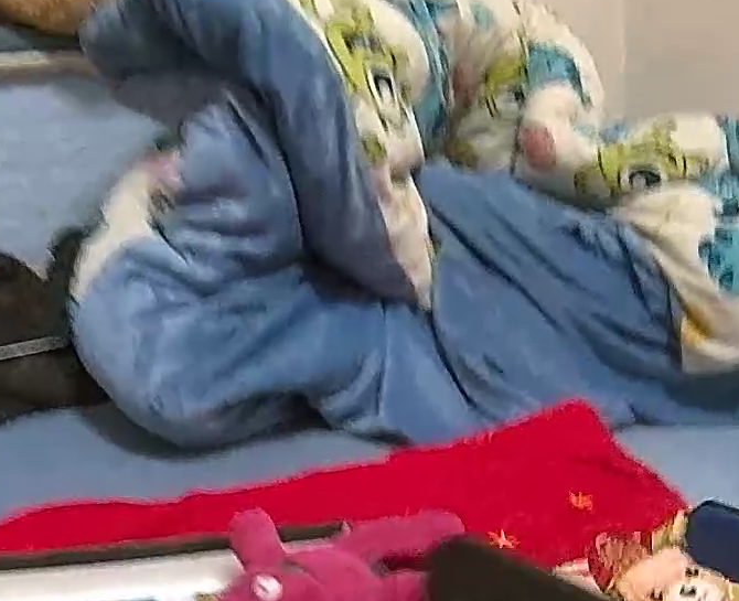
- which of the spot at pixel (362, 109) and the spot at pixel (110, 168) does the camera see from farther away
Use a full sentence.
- Between the spot at pixel (362, 109) and the spot at pixel (110, 168), the more distant from the lens is the spot at pixel (110, 168).
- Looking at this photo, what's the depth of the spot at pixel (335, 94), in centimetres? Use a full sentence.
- Judging by eye, the spot at pixel (335, 94) is 66.9 centimeters from the camera.
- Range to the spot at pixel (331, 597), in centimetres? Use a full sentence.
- The camera is separated from the spot at pixel (331, 597) by 33.1 centimeters.
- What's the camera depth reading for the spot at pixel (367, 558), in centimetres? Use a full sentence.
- The depth at the spot at pixel (367, 558) is 42.1 centimeters.
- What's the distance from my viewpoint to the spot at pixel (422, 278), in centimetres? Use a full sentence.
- The spot at pixel (422, 278) lies at roughly 80.8 centimeters from the camera.
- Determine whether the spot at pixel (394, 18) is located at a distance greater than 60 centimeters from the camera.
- Yes.
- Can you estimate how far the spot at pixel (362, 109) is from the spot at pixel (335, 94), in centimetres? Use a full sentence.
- The spot at pixel (335, 94) and the spot at pixel (362, 109) are 3.4 centimeters apart.
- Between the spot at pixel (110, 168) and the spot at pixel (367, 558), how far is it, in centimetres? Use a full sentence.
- The spot at pixel (110, 168) lies at a distance from the spot at pixel (367, 558) of about 84.1 centimeters.
